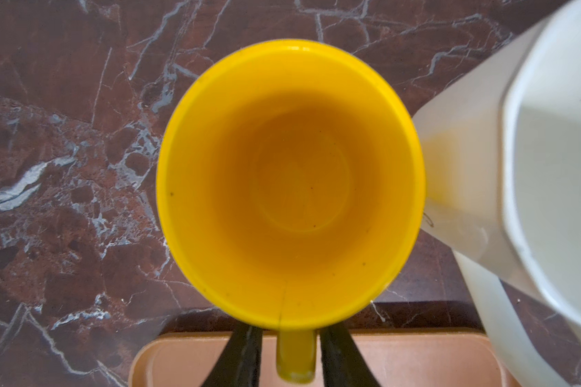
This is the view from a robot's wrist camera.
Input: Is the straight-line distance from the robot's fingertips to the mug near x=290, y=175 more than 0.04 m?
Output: yes
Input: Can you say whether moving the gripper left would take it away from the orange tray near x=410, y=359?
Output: yes
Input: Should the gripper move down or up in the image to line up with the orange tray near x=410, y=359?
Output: down
